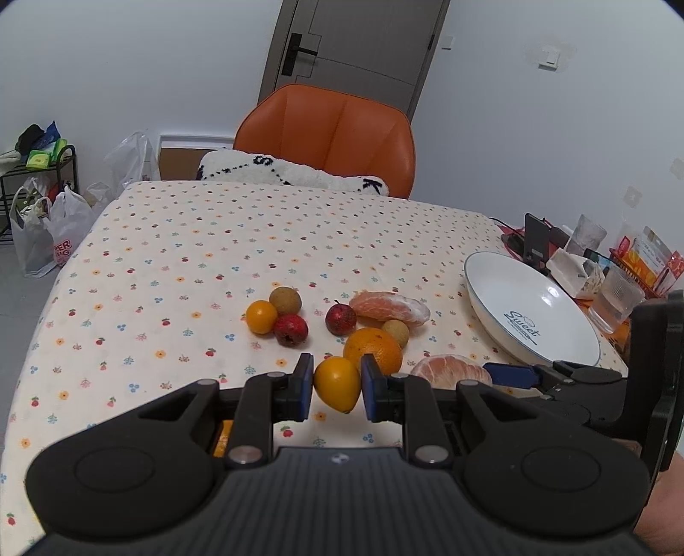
Camera distance of pixel x=599, y=200? Report lengths in centimeters.
73.9 centimetres
I'm trying to tell which is farther from the camera, pixel x=305, y=29 or pixel x=332, y=520.
pixel x=305, y=29
Estimate depth: pixel x=79, y=233. Report lengths in centimeters.
100.5 centimetres
Please determine how far apart pixel x=599, y=200 and pixel x=114, y=98 are. Report lengths in centimeters.
208.4 centimetres
Pixel x=437, y=110 is how far from the camera? Report lengths in centimeters.
145.2 centimetres
Work out how far pixel x=111, y=295 is from the camera's viewpoint. Report lengths in centimeters.
22.0 centimetres
